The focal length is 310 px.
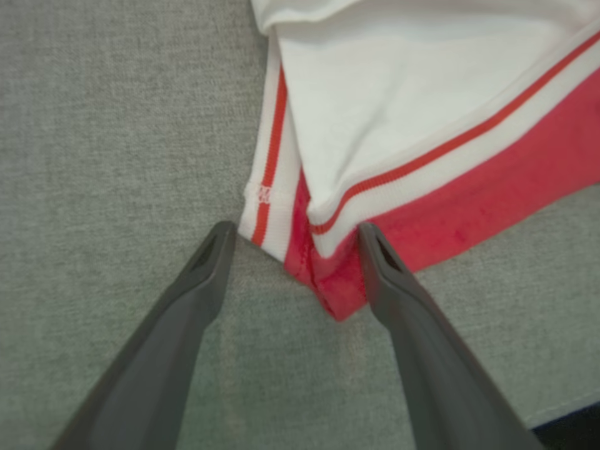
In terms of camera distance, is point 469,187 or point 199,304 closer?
point 199,304

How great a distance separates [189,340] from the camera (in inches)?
2.77

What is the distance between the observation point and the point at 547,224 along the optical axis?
4.37 inches

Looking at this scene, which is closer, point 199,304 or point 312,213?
point 199,304

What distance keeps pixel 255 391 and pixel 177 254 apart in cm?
4.8

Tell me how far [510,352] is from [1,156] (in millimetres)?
177

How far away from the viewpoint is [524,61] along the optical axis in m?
0.111

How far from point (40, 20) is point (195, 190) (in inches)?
3.13

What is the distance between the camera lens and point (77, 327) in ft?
0.283

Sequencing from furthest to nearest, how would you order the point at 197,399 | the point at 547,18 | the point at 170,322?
the point at 547,18 → the point at 197,399 → the point at 170,322

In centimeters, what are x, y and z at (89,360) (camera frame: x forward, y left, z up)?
(8.6, 6.2, -4.0)

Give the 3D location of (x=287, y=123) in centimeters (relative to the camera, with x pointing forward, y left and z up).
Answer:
(9.7, 0.4, 3.3)

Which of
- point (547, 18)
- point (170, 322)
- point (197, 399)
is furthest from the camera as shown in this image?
point (547, 18)

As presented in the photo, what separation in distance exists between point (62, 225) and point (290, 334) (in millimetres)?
76

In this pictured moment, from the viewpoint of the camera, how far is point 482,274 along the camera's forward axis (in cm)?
10.6

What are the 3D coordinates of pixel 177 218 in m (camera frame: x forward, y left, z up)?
(0.092, 0.038, 0.002)

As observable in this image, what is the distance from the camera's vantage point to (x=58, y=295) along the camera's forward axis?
86 millimetres

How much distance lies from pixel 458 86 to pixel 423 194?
0.041 meters

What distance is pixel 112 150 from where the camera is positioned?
0.091 m

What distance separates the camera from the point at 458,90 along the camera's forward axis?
0.106m

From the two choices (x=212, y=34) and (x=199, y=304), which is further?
(x=212, y=34)

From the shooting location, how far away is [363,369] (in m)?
0.097
